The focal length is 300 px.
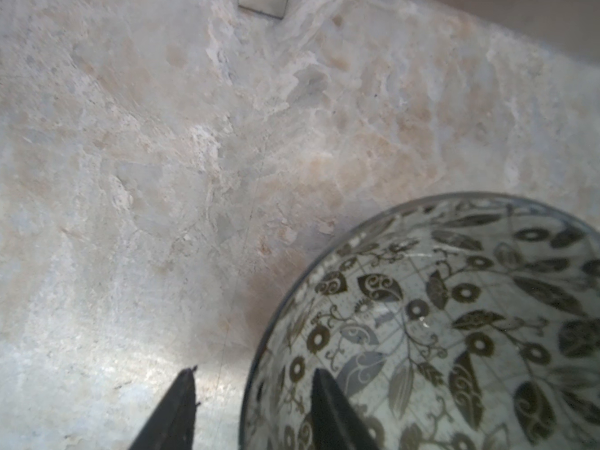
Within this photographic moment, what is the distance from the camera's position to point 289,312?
7.8 centimetres

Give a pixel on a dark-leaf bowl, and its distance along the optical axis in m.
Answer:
[476,340], 0.131 m

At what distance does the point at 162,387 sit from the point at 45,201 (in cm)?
9.0

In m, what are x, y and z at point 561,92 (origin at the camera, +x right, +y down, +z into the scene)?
(0.114, -0.056, 0.153)

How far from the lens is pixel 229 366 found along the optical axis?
0.130 meters

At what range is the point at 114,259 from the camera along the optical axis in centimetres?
11.9

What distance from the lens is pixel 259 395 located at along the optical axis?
7.8cm

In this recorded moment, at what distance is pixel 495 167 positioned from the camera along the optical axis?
0.149 m

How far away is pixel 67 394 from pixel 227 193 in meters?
0.106

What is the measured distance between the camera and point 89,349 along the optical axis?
11.9 centimetres

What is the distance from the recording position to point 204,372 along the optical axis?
128mm

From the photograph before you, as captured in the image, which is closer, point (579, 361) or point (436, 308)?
point (579, 361)

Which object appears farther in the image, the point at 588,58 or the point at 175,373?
the point at 588,58

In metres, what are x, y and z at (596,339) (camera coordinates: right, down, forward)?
(0.085, 0.031, 0.105)

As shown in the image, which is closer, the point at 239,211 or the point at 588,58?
the point at 239,211

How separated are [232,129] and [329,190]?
49mm

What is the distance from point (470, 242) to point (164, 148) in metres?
0.120

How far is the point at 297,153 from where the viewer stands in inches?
5.18
